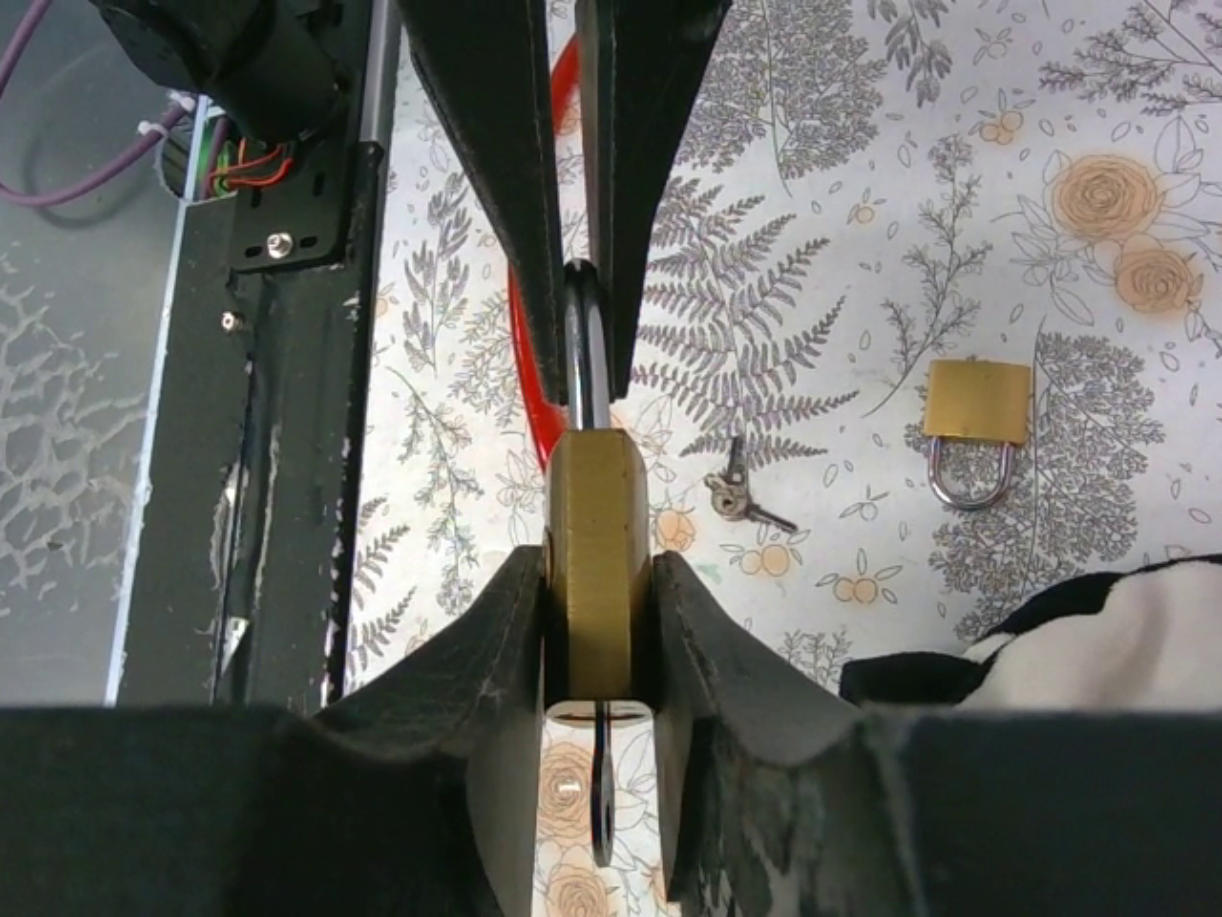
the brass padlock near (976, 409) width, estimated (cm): 3.6
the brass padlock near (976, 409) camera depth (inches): 12.4
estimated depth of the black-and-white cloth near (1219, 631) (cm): 22.7
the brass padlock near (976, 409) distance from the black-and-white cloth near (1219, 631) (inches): 4.5
